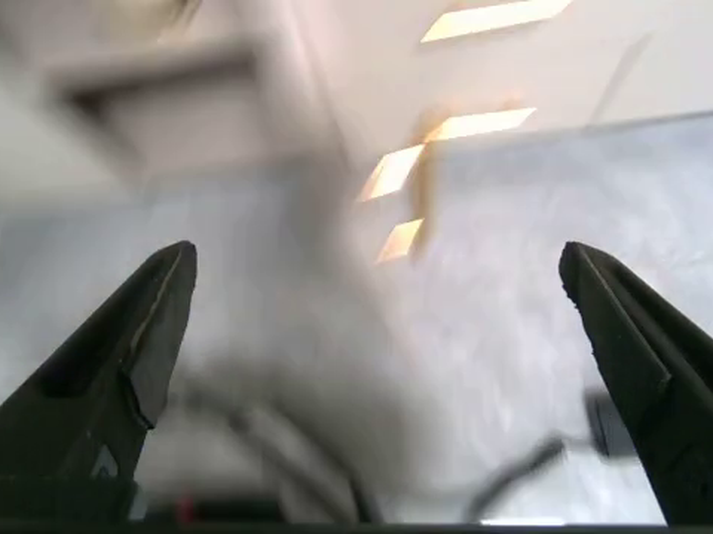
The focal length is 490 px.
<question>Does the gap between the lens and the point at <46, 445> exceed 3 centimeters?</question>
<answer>yes</answer>
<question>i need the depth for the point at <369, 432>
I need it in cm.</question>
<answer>Its depth is about 83.7 centimeters.</answer>
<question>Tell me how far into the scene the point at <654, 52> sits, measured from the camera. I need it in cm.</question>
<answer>The camera is 68.3 centimeters from the point at <654, 52>.</answer>
